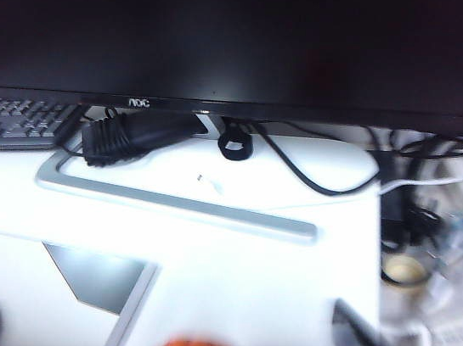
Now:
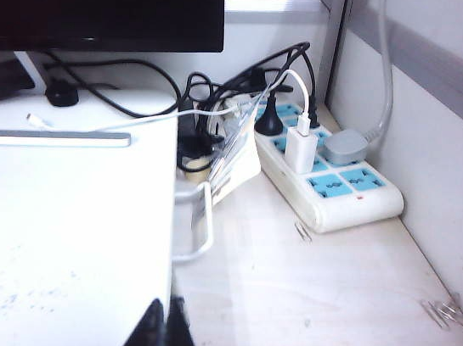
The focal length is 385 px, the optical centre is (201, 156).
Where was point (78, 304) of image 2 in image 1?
out of view
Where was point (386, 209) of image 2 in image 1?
out of view
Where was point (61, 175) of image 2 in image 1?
[231, 282]
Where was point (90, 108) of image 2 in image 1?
[266, 167]
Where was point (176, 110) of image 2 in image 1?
[377, 184]
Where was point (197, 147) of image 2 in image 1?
[402, 233]
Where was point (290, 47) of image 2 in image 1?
out of view
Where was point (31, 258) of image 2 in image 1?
out of view
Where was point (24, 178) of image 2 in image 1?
[190, 278]
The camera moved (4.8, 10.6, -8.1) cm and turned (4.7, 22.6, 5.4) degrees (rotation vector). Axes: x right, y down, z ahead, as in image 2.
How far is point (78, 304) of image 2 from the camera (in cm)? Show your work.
In image 1: out of view, so can't triangulate
Depth ~ 23.8 cm
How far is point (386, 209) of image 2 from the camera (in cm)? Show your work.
In image 1: out of view, so can't triangulate
Depth ~ 37.7 cm
